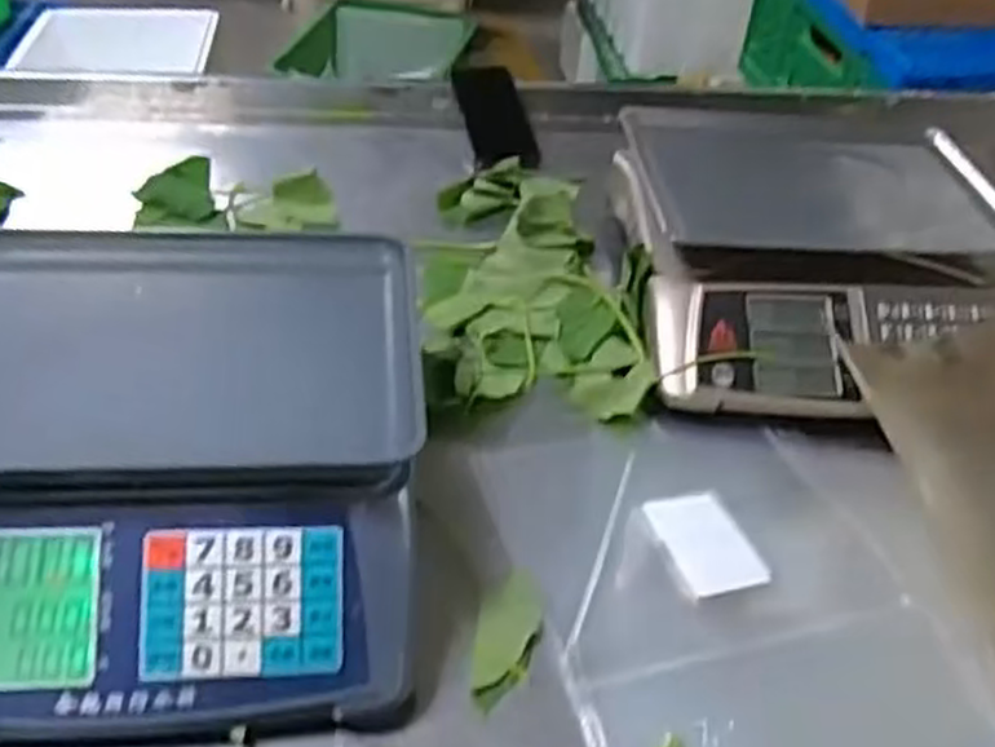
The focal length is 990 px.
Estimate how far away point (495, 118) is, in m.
1.145
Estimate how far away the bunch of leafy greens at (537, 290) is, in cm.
91.4
